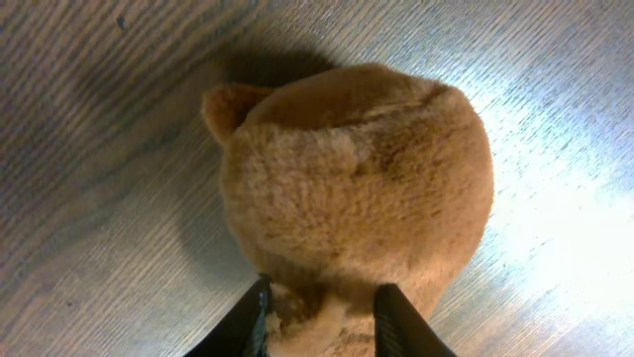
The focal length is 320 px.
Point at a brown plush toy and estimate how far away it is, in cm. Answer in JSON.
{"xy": [358, 174], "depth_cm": 8.7}
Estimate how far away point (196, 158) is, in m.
0.138
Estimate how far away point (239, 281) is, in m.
0.163
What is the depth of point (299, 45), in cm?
12.8
